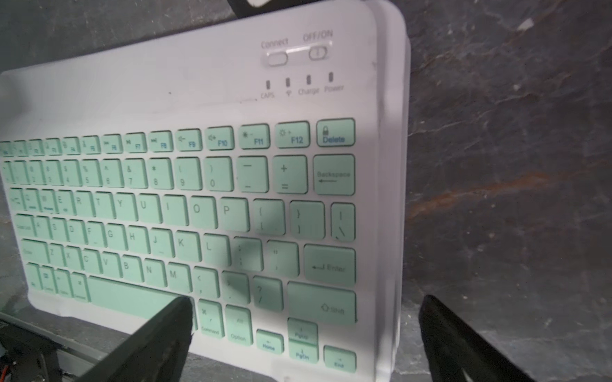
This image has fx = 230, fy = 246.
> What's the distance to the spot at pixel (190, 374) from the camera position? In metres, please.
Along the camera's viewing axis, the spot at pixel (190, 374) is 0.184 m out.
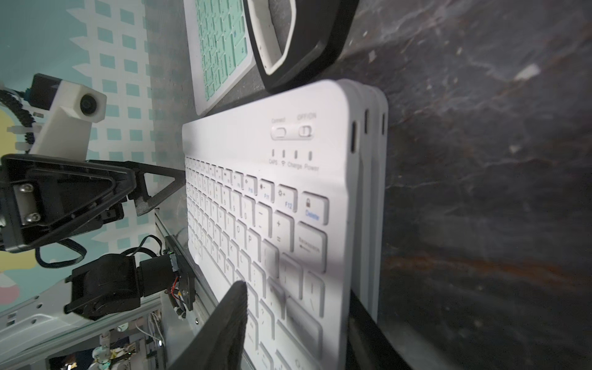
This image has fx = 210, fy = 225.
> What's the distance to the spot at pixel (72, 118) from the camera position? In metres, please.
Along the camera's viewing axis, the spot at pixel (72, 118) is 0.211 m out.
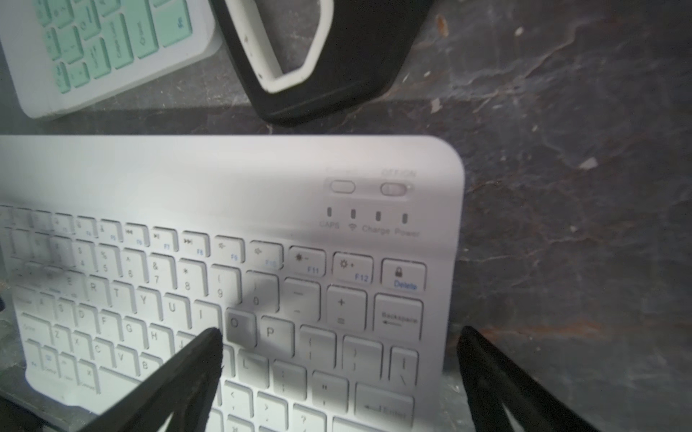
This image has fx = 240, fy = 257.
> What's the distance to the spot at pixel (491, 163) from the camera position? In metres, please.
Along the camera's viewing axis, the spot at pixel (491, 163) is 0.090 m out.
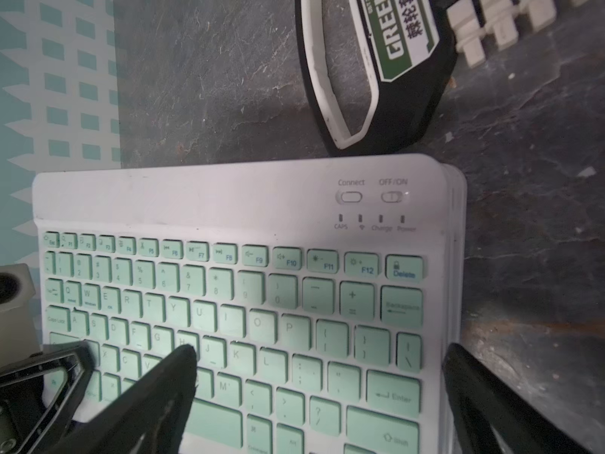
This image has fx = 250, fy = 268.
> What's the distance to the spot at pixel (425, 75) from the camera position? In metres, please.
Along the camera's viewing axis, the spot at pixel (425, 75) is 0.118 m out.
